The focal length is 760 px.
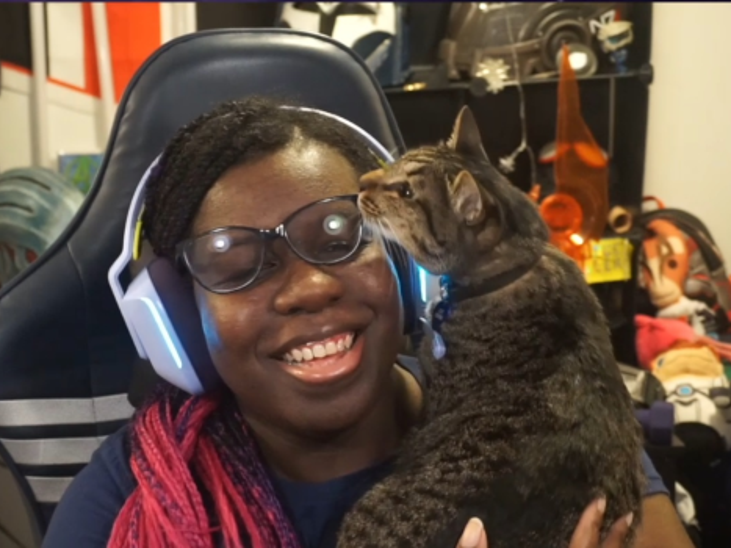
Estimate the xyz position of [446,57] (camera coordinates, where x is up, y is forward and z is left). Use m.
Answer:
(0.53, 1.89, -0.20)

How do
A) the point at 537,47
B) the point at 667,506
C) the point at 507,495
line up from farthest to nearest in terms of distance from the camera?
1. the point at 537,47
2. the point at 667,506
3. the point at 507,495

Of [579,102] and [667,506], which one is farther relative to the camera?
[579,102]

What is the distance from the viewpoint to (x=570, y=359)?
31.9 inches

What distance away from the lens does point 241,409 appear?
0.92 metres

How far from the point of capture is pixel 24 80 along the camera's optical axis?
1.97 m

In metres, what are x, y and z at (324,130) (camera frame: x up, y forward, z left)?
(0.17, 0.89, 0.05)

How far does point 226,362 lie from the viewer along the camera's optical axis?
82 centimetres

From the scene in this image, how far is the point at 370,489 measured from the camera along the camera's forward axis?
0.85 meters

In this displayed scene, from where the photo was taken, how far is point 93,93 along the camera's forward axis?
2.05 m

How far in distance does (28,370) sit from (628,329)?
104 cm

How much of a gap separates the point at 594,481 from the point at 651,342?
825mm

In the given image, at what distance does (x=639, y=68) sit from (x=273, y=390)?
3.26 feet

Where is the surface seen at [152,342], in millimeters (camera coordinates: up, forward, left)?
(-76, 840, 238)

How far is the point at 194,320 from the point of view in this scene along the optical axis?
84cm

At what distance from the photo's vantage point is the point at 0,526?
3.20 ft

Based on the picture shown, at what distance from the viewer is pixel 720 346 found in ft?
3.93

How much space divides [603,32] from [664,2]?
235 millimetres

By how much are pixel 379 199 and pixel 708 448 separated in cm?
58

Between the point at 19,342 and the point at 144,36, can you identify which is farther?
the point at 144,36

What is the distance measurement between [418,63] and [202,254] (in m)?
1.31

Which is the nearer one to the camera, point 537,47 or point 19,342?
point 19,342

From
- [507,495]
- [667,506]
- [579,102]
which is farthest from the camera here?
[579,102]
